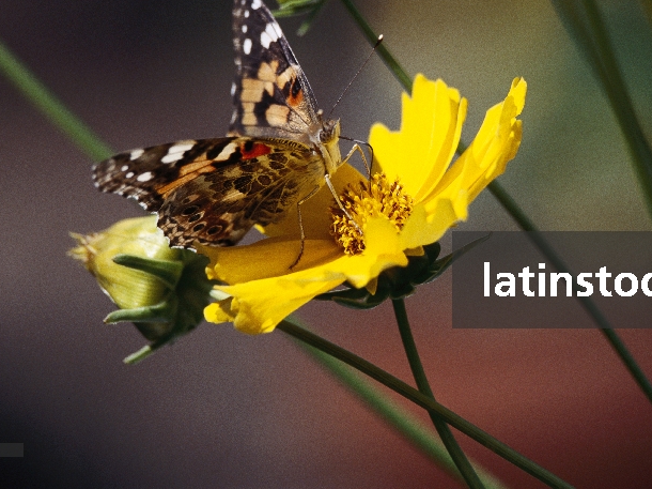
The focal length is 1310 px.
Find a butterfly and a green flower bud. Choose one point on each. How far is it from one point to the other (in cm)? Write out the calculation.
Butterfly: pixel (248, 152), depth ≈ 17.0 cm
Green flower bud: pixel (146, 279), depth ≈ 15.9 cm
Offset across the image ≈ 1.9 cm
Depth offset = 17.0 - 15.9 = 1.1 cm
Straight-line distance = sqrt(offset across the image^2 + depth offset^2) = sqrt(1.9^2 + 1.1^2) = 2.2 cm
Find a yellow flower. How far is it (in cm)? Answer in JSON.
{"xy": [372, 207], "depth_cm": 17.6}
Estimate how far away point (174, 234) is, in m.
0.159
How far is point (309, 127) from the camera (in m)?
0.183
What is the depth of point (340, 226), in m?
0.177
